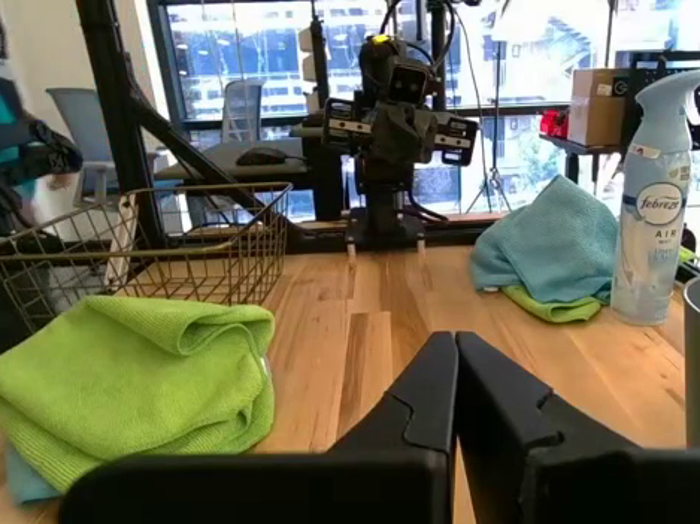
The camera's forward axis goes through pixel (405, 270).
From the gripper camera's point of view, where exactly is the bottle? Please answer with x, y, z in centimetres using the axes x right, y down, z forward.
[22.3, -6.9, 45.3]
